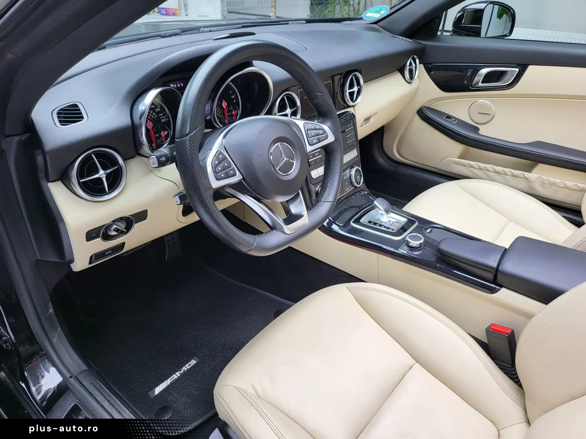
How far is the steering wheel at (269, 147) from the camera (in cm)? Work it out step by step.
Edges: (258, 39), (258, 256)
Actual span ≈ 39.4 cm
Span in the image = 256 - 39 = 217 px
Focal length ≈ 410 px
Distance = focal length × actual span / span in the image = 410 × 39.4 / 217 = 74.4 cm
